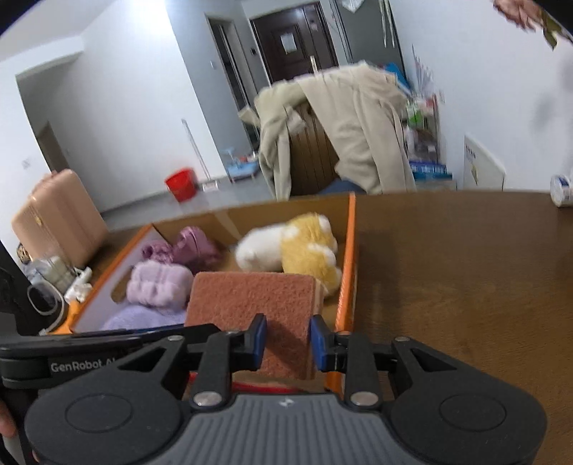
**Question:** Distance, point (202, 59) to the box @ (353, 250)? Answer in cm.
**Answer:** 303.3cm.

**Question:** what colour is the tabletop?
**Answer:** dark brown

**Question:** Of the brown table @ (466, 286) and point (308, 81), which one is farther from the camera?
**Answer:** Point (308, 81).

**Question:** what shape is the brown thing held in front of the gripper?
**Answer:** a rectangular block

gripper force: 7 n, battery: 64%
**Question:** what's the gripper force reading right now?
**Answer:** 7 n

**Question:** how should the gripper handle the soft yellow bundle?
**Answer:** pinch it gently and lift slowly

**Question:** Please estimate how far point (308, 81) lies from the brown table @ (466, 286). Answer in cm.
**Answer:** 82.3cm.

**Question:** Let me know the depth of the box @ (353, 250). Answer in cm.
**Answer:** 21.8cm.

